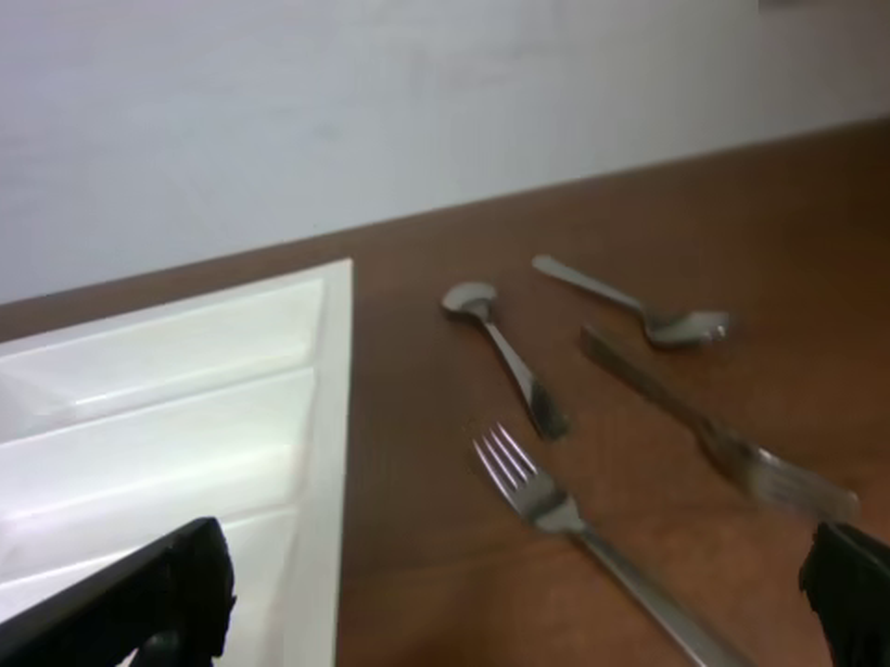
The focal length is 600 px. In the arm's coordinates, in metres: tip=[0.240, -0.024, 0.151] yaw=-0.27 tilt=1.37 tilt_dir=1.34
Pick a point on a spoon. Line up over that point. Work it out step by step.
Spoon: pixel (470, 297)
Going straight down, the gripper lands: below the image
Offset right in the image: about -0.062 m
Offset up in the image: about 0.323 m
Image right, in the arm's axes = (cos(yaw), sin(yaw)) = (cos(-0.27), sin(-0.27)) = (0.964, -0.267)
Image up, in the arm's axes = (-sin(yaw), cos(yaw)) = (0.267, 0.964)
Move = offset right * image right + offset up * image up = -0.062 * (0.964, -0.267) + 0.323 * (0.267, 0.964) = (0.026, 0.328) m
Target = tip + move = (0.240, -0.024) + (0.026, 0.328) = (0.266, 0.304) m
Length of the move = sqrt(0.026^2 + 0.328^2) = 0.329 m
Already lined up (within 0.02 m)? 0.329 >= 0.02, so no
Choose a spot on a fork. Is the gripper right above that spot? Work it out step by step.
Fork: pixel (544, 503)
Going straight down, the gripper lands: below the image
Offset right in the image: about -0.014 m
Offset up in the image: about 0.135 m
Image right, in the arm's axes = (cos(yaw), sin(yaw)) = (cos(-0.27), sin(-0.27)) = (0.964, -0.267)
Image up, in the arm's axes = (-sin(yaw), cos(yaw)) = (0.267, 0.964)
Move = offset right * image right + offset up * image up = -0.014 * (0.964, -0.267) + 0.135 * (0.267, 0.964) = (0.023, 0.134) m
Target = tip + move = (0.240, -0.024) + (0.023, 0.134) = (0.263, 0.110) m
Length of the move = sqrt(0.023^2 + 0.134^2) = 0.136 m
Lined up (within 0.02 m)? 0.136 >= 0.02, so no
